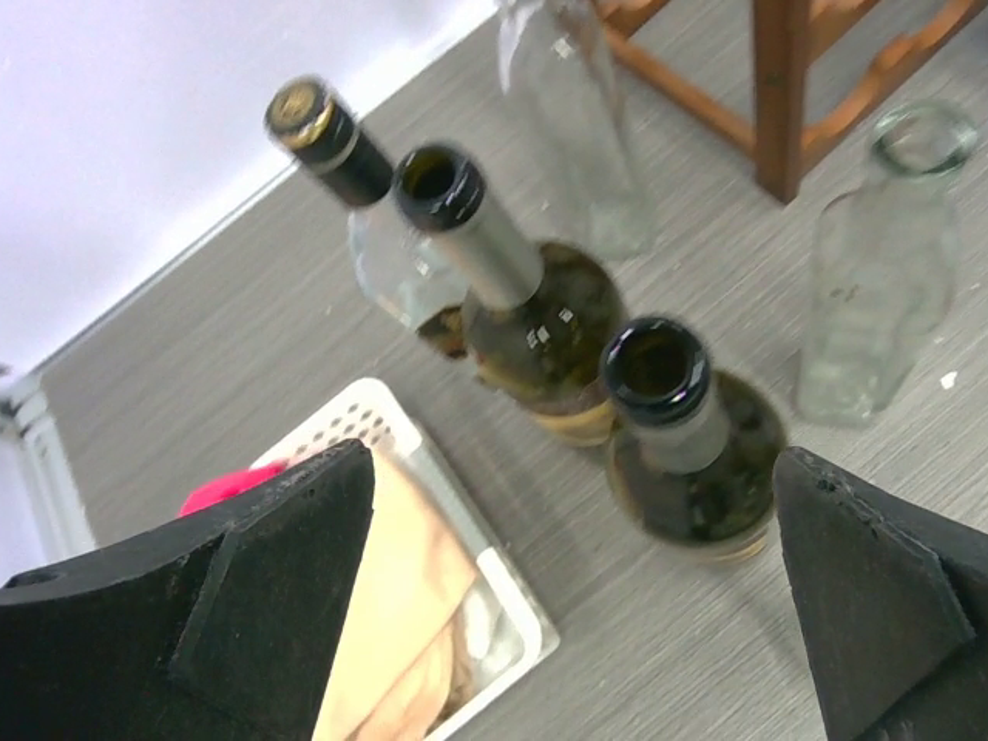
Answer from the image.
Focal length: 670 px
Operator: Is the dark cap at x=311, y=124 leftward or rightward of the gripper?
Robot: left
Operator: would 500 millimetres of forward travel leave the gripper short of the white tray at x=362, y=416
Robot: No
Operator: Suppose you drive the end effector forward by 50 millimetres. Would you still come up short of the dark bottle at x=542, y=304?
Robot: Yes
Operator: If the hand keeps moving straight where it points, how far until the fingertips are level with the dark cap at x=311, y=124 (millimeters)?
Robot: 144
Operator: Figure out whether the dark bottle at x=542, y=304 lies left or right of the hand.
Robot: left
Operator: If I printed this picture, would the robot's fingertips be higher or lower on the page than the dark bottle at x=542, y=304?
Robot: Lower
